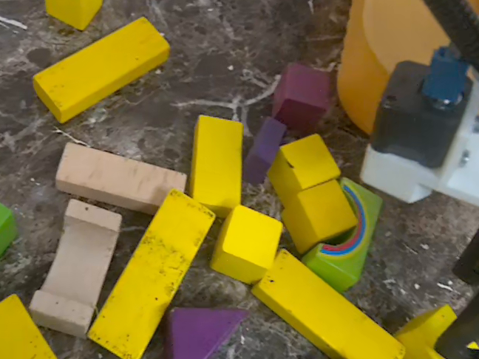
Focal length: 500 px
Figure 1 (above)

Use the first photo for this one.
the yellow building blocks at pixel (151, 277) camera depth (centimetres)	26.8
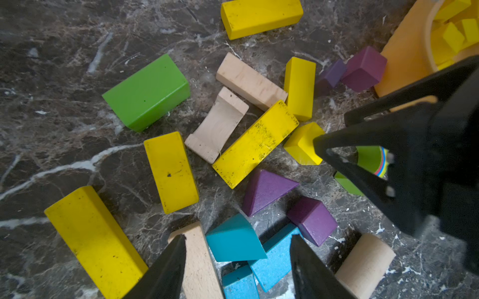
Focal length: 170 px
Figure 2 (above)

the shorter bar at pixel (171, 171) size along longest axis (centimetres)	5.8
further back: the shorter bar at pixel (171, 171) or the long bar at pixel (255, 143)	long bar
